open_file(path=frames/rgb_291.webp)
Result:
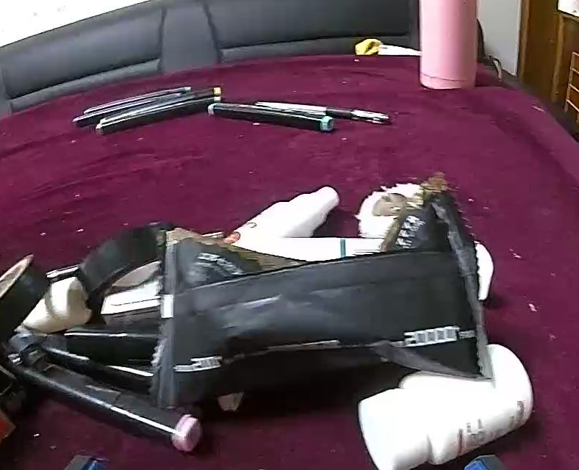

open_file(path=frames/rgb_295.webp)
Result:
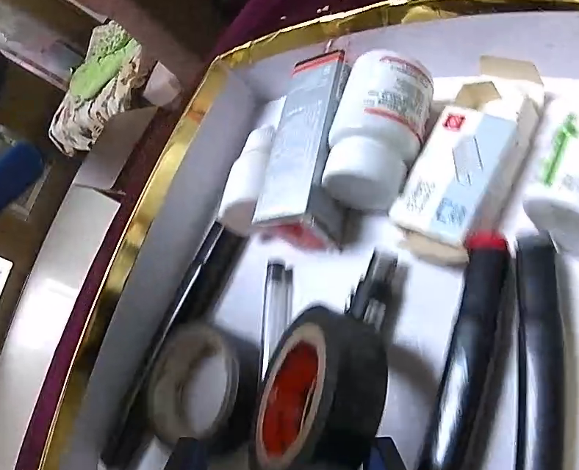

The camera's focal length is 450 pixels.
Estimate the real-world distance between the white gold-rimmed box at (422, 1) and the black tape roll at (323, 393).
About 15cm
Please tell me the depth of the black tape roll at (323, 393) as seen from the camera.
About 11cm
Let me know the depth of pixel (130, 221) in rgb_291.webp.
About 32cm
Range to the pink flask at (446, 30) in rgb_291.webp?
About 46cm
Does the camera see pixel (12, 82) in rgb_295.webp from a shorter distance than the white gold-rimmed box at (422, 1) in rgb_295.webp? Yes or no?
No
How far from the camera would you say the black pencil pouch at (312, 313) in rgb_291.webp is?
About 15cm
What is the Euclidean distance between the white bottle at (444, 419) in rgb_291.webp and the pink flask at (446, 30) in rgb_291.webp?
About 46cm
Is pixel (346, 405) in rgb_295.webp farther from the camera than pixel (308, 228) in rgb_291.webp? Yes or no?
No
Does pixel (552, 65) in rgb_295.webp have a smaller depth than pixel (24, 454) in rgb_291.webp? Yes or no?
Yes
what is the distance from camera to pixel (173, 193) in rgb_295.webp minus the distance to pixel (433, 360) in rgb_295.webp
About 9cm
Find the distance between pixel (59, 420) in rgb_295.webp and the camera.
About 18cm
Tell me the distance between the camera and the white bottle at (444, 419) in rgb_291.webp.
About 14cm
